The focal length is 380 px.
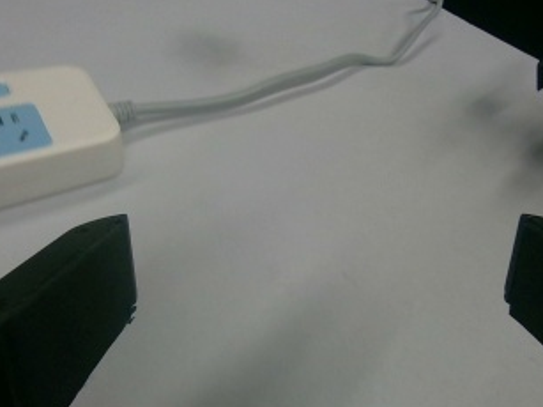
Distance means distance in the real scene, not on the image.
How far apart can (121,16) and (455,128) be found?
304 mm

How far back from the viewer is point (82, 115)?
7.87 inches

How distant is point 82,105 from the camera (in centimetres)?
20.5

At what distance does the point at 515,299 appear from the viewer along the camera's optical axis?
82mm

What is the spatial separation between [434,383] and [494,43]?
0.476m

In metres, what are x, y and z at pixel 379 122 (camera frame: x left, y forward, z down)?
(-0.089, 0.310, -0.066)

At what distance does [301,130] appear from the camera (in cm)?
28.1

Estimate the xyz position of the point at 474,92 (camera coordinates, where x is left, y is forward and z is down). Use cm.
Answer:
(-21.0, 38.5, -11.4)

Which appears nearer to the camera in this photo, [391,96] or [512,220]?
[512,220]

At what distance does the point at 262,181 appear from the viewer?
0.787 ft

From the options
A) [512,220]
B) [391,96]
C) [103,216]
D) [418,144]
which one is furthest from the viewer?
[391,96]

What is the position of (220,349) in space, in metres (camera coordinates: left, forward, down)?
(0.022, 0.169, 0.064)

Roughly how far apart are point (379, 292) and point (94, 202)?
0.159m

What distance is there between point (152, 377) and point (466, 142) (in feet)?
0.979

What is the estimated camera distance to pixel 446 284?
0.220 meters

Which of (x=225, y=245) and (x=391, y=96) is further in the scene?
(x=391, y=96)

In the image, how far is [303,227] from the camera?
0.224 meters

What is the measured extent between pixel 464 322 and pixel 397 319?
0.134 feet

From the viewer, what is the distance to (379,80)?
14.00 inches

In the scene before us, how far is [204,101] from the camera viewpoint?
0.885ft

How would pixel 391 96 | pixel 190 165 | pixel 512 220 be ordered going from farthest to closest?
pixel 391 96
pixel 512 220
pixel 190 165

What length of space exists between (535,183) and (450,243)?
129 mm

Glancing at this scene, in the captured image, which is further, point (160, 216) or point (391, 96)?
point (391, 96)
